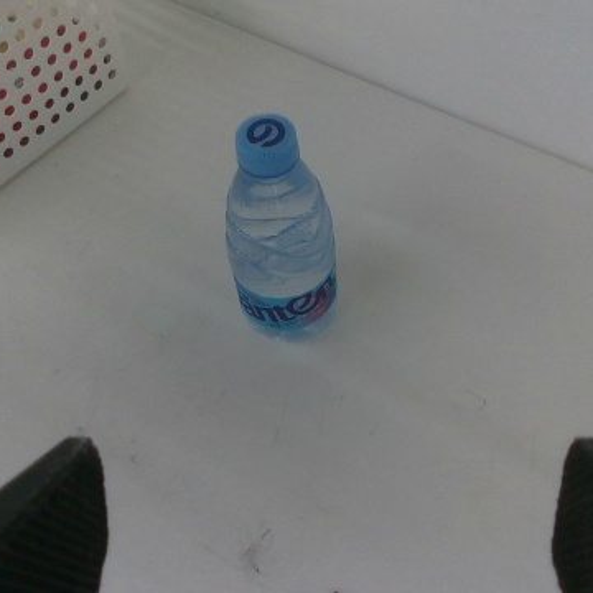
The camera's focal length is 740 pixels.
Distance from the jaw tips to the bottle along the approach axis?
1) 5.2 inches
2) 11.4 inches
2) 11.4 inches
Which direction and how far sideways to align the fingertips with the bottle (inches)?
0.4 inches to the left
